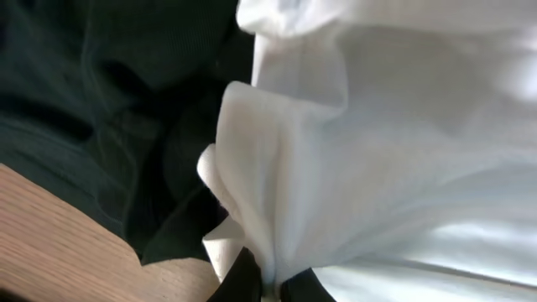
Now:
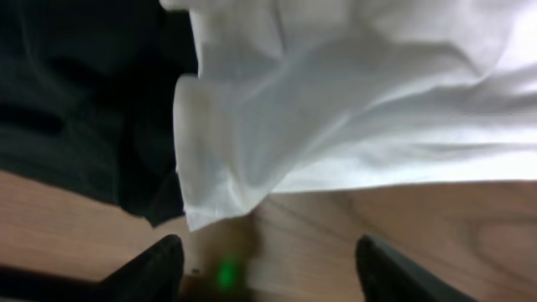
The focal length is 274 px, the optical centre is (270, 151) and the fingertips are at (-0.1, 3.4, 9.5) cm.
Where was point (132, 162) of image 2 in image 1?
[153, 184]
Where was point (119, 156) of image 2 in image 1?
[141, 175]
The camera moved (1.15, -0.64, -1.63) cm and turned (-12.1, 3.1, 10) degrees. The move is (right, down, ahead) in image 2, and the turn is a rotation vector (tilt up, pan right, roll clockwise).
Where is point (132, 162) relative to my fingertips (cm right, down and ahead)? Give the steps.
Match in image 1: (153, 184)
Lens distortion: small
Corrected for the turn = (153, 184) rotated by (12.1, -3.1, -10) degrees = (139, 148)
Parallax in y = 148 - 162 = -14 px
Pixels from centre = 148 - 151 = -3 px
Depth = (focal length * move down - pixels from centre * move ahead) / parallax = (274 * (-0.64) - (-3) * (-1.63)) / (-14) = (-175.36 - 4.89) / (-14) = -180.25 / (-14) = 12.9 cm
Right of the camera = (x - centre x) * depth / focal length = (132 - 270) * 12.9 / 274 = -6.5 cm
Down from the camera = (y - centre y) * depth / focal length = (162 - 151) * 12.9 / 274 = 0.5 cm
Offset = (right, down, depth) - fingertips = (-6.5, 0.5, 12.9) - (-0.1, 3.4, 9.5) = (-6.4, -2.9, 3.4) cm
Between the fingers? no
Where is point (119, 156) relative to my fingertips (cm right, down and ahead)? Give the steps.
Match in image 1: (141, 175)
Lens distortion: small
Corrected for the turn = (141, 175) rotated by (12.1, -3.1, -10) degrees = (124, 141)
Parallax in y = 141 - 156 = -15 px
Pixels from centre = 141 - 151 = -10 px
Depth = (focal length * move down - pixels from centre * move ahead) / parallax = (274 * (-0.64) - (-10) * (-1.63)) / (-15) = (-175.36 - 16.3) / (-15) = -191.66 / (-15) = 12.8 cm
Right of the camera = (x - centre x) * depth / focal length = (119 - 270) * 12.8 / 274 = -7.1 cm
Down from the camera = (y - centre y) * depth / focal length = (156 - 151) * 12.8 / 274 = 0.2 cm
Offset = (right, down, depth) - fingertips = (-7.1, 0.2, 12.8) - (-0.1, 3.4, 9.5) = (-7.0, -3.2, 3.3) cm
Between the fingers? no
